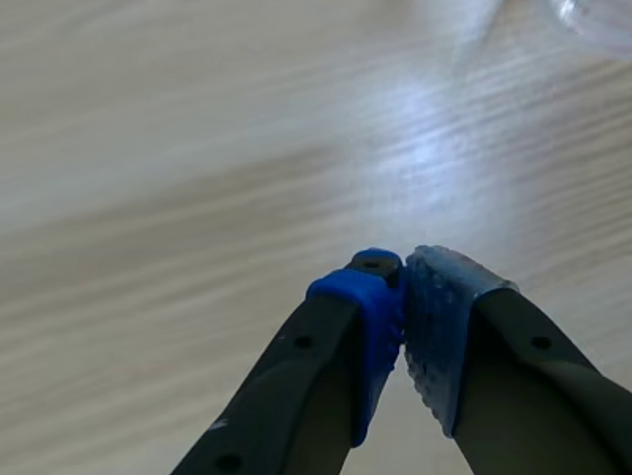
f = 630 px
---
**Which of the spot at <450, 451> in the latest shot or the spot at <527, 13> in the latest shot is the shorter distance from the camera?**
the spot at <450, 451> in the latest shot

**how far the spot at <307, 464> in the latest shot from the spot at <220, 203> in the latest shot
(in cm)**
roughly 14.7 centimeters

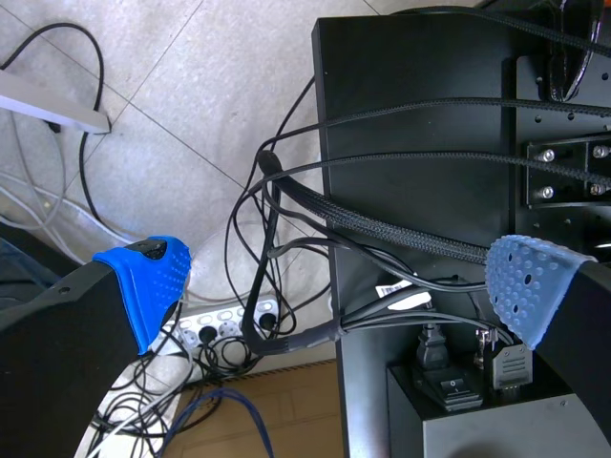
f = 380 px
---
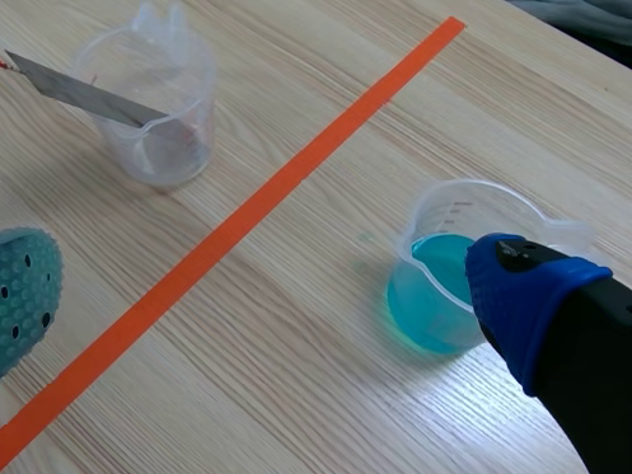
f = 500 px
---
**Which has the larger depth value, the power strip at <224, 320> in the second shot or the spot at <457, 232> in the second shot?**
the power strip at <224, 320> in the second shot

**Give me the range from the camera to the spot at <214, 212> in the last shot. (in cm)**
roughly 37.8 centimeters

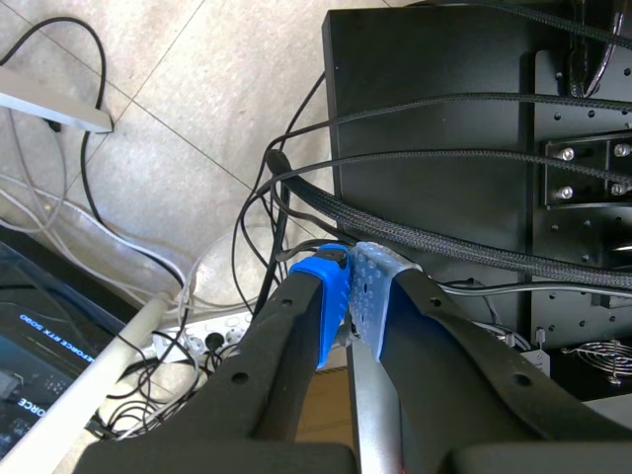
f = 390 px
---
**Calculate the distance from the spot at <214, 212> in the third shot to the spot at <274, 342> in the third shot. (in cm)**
roughly 11.0 centimeters

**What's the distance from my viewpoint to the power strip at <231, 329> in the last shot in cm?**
roughly 82.4 centimeters

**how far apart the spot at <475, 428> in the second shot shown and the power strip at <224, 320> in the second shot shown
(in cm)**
roughly 63.4 centimeters

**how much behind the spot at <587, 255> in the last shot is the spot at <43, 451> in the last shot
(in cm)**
roughly 12.0 centimeters

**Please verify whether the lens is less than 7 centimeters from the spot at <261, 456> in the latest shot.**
yes

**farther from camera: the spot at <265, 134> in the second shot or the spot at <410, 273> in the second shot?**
the spot at <265, 134> in the second shot

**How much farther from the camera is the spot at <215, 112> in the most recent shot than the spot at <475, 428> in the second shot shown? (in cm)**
53.7 centimeters

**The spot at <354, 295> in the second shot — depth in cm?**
roughly 32.9 centimeters

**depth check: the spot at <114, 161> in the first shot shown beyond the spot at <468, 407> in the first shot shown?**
yes

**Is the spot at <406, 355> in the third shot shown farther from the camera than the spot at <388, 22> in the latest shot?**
yes

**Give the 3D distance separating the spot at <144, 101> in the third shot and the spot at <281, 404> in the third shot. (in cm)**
roughly 26.5 centimeters

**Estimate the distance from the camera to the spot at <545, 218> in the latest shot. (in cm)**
roughly 33.3 centimeters

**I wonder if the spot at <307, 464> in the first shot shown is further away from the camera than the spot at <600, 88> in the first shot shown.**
no

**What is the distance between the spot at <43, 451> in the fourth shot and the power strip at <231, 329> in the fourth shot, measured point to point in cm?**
roughly 39.4 centimeters

